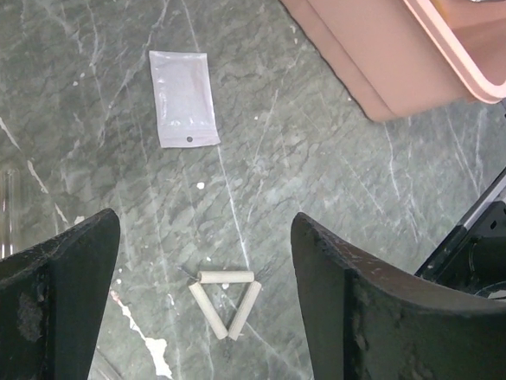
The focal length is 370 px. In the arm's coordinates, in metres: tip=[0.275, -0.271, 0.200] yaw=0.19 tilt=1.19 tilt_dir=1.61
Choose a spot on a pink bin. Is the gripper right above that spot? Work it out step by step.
Pink bin: pixel (415, 59)
Going straight down, the gripper lands at: (131, 250)
Offset right in the picture ≈ 0.231 m
Offset up in the picture ≈ 0.177 m
Picture right, in the arm's axes = (cos(yaw), sin(yaw)) = (cos(0.19), sin(0.19)) = (0.982, 0.189)
Picture up, in the arm's axes = (-sin(yaw), cos(yaw)) = (-0.189, 0.982)
Move = offset right * picture right + offset up * picture up = 0.231 * (0.982, 0.189) + 0.177 * (-0.189, 0.982) = (0.193, 0.217) m
New position = tip + move = (0.275, -0.271) + (0.193, 0.217) = (0.468, -0.054) m
Distance to move = sqrt(0.193^2 + 0.217^2) = 0.290 m
Lined up (within 0.02 m)? 0.290 >= 0.02, so no
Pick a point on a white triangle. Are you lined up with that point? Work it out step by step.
White triangle: pixel (214, 278)
Going straight down, the gripper lands at: (131, 250)
Offset right in the picture ≈ 0.072 m
Offset up in the picture ≈ -0.022 m
Picture right, in the arm's axes = (cos(yaw), sin(yaw)) = (cos(0.19), sin(0.19)) = (0.982, 0.189)
Picture up, in the arm's axes = (-sin(yaw), cos(yaw)) = (-0.189, 0.982)
Move = offset right * picture right + offset up * picture up = 0.072 * (0.982, 0.189) + (-0.022) * (-0.189, 0.982) = (0.075, -0.008) m
New position = tip + move = (0.275, -0.271) + (0.075, -0.008) = (0.350, -0.279) m
Distance to move = sqrt(0.075^2 + (-0.008)^2) = 0.075 m
Lined up (within 0.02 m)? 0.075 >= 0.02, so no
